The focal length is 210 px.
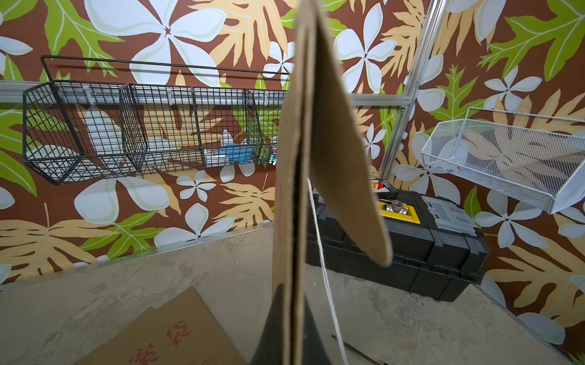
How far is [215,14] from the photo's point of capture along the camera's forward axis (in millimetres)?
412

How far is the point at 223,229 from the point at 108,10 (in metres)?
0.541

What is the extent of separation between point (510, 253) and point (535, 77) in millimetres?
405

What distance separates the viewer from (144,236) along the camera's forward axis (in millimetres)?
574

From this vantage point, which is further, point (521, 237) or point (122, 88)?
point (521, 237)

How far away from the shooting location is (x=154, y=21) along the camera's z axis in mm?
381

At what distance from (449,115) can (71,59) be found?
911 millimetres

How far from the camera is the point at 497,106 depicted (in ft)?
1.728

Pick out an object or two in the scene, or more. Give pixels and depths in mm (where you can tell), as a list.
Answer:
- flat-lying kraft file bag (190, 314): 441 mm
- upright file bag (295, 157)
- black toolbox (413, 247): 469 mm

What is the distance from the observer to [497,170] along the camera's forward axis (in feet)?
1.790

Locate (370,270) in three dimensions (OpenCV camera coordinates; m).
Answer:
(0.197, 0.209, 0.529)

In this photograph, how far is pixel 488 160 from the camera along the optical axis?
1.835 feet

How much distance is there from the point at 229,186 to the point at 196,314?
306 millimetres

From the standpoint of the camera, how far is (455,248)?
1.455 feet

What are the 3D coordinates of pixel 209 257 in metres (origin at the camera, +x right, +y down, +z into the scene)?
(-0.227, 0.193, 0.569)

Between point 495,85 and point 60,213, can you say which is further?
point 495,85

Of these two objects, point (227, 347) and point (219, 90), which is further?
point (219, 90)

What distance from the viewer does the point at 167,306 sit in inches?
17.71
